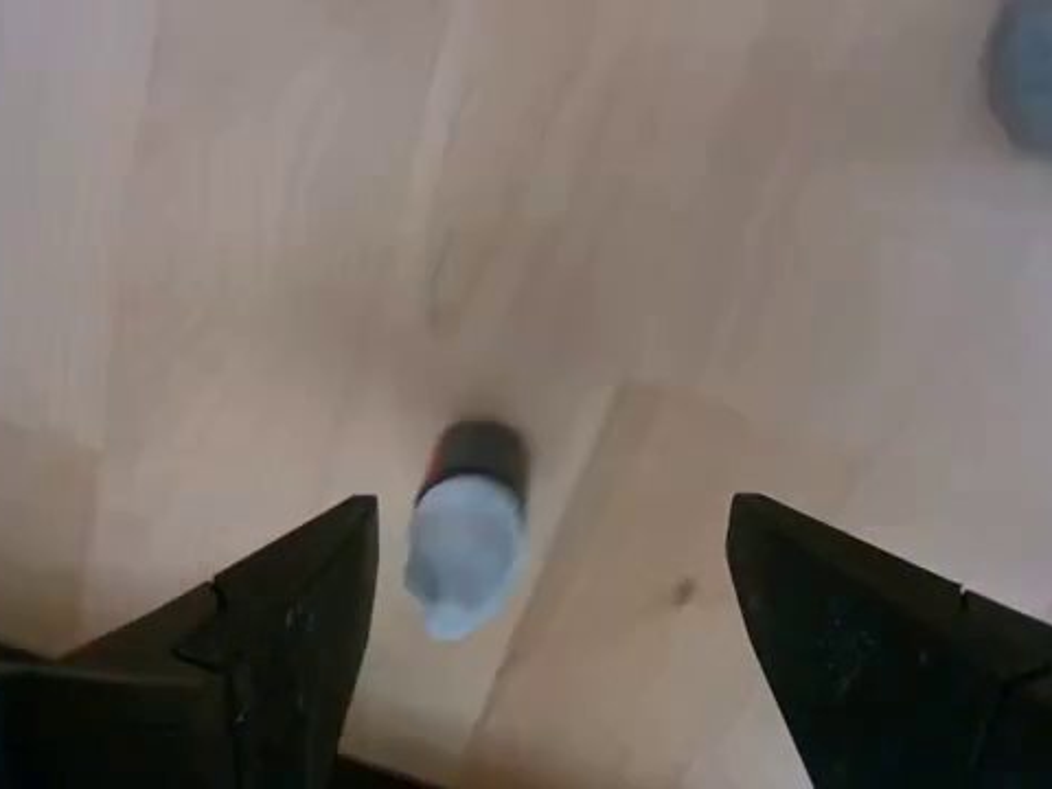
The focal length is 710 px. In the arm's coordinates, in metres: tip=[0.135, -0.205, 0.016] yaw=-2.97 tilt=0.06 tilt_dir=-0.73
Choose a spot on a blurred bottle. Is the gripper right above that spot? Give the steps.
Blurred bottle: pixel (465, 533)
Where the gripper would land: (526, 476)
Error right in the image ≈ -0.010 m
Error up in the image ≈ 0.004 m
Image right, in the arm's axes = (cos(yaw), sin(yaw)) = (cos(-2.97), sin(-2.97)) = (-0.985, -0.171)
Image up, in the arm's axes = (-sin(yaw), cos(yaw)) = (0.171, -0.985)
Move = error right × image right + error up × image up = -0.010 × (-0.985, -0.171) + 0.004 × (0.171, -0.985) = (0.011, -0.002) m
Goal = tip + move = (0.135, -0.205) + (0.011, -0.002) = (0.146, -0.207) m
Length of the move = √(0.011² + (-0.002)²) = 0.011 m
Lined up (within 0.02 m)? 0.011 < 0.02, so yes
